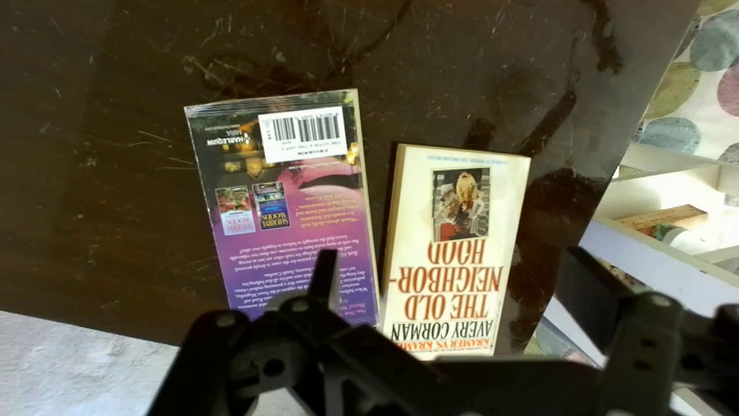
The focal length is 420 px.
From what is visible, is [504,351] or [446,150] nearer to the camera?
[446,150]

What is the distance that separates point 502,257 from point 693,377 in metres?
0.23

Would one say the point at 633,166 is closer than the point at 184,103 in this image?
No

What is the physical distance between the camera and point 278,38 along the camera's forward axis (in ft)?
0.93

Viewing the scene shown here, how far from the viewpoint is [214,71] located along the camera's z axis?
0.28m

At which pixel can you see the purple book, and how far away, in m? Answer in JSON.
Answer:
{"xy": [288, 231], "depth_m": 0.294}

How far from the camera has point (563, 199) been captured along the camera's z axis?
0.36 meters

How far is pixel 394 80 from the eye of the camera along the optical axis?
305 millimetres

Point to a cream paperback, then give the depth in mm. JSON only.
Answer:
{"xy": [444, 248], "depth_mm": 331}

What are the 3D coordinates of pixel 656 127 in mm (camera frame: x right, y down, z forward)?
(660, -194, 985)

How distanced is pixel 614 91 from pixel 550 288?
0.18 m

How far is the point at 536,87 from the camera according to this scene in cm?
33.1

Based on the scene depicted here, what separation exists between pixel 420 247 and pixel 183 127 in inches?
7.44

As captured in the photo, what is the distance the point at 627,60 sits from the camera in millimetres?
343

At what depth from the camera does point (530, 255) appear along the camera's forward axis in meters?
0.37

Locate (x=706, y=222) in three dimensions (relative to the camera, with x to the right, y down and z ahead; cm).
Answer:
(48.5, 1.7, 61.6)

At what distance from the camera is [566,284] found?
0.16 m

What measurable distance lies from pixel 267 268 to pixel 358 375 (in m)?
0.23

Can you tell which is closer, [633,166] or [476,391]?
[476,391]
